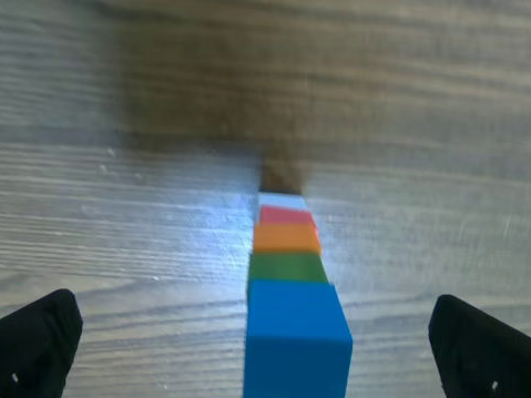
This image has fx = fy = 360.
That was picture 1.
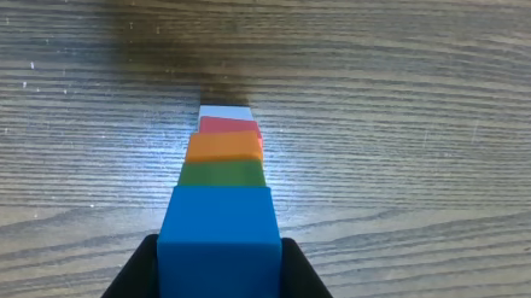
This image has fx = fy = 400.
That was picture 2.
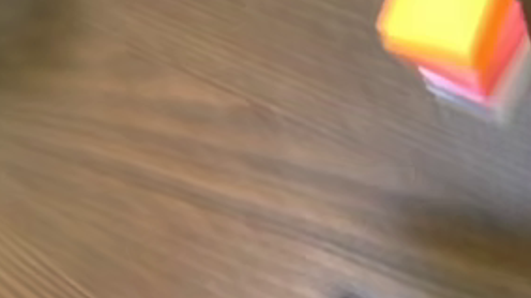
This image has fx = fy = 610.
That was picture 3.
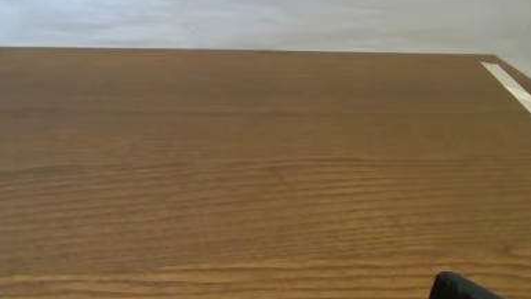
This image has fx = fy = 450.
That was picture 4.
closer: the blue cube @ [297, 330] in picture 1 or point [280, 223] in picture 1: The blue cube @ [297, 330] in picture 1
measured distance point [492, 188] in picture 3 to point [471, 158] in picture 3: 15 millimetres
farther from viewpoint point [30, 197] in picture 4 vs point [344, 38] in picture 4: Point [344, 38] in picture 4
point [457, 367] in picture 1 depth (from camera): 87 millimetres
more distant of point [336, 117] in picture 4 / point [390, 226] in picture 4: Point [336, 117] in picture 4
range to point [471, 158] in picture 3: 245 millimetres
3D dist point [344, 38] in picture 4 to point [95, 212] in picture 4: 446 millimetres
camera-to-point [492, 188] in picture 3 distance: 239 millimetres
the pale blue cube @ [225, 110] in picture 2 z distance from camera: 193 millimetres
